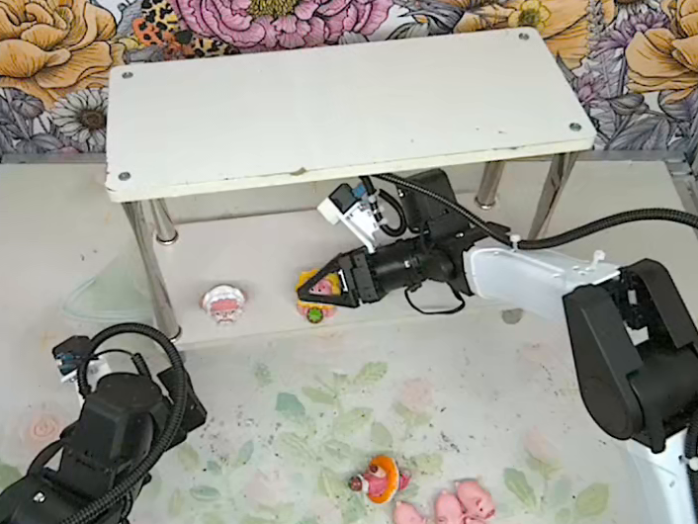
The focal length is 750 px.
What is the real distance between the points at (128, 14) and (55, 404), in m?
0.541
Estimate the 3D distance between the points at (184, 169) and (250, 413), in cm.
36.2
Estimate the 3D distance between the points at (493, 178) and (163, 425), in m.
0.610
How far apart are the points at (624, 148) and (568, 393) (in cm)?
51.5
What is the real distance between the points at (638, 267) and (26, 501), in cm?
53.2
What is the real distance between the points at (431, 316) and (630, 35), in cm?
54.2
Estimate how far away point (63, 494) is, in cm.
59.7
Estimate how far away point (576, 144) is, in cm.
77.9
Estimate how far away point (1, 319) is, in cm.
102.6
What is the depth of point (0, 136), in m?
1.224
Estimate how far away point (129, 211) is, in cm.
75.4
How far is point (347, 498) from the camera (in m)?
0.880
